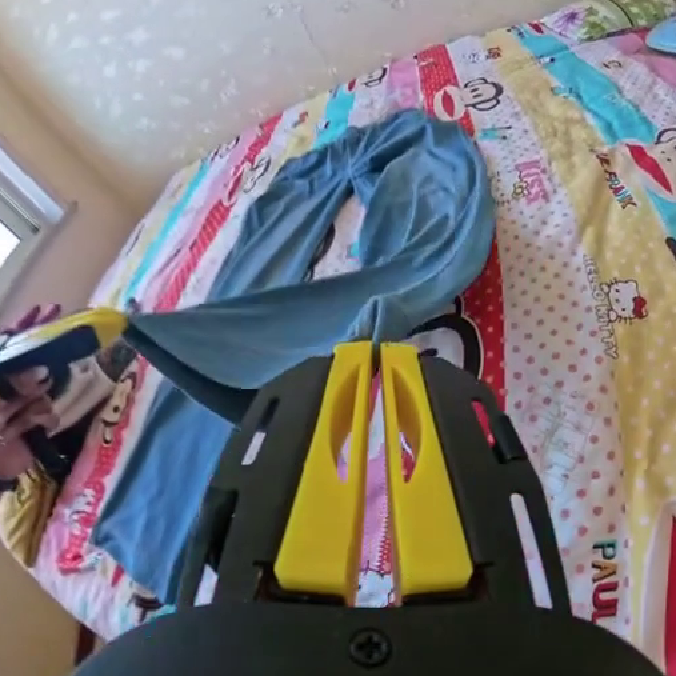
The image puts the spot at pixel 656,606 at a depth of 0.147 m.
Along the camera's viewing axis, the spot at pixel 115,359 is 0.722 m out.
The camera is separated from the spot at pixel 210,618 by 0.046 m.
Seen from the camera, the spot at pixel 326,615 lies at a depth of 0.047 m.
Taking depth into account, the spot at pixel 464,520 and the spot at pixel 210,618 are 0.049 m apart.
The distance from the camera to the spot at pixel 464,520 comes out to 0.064 m.
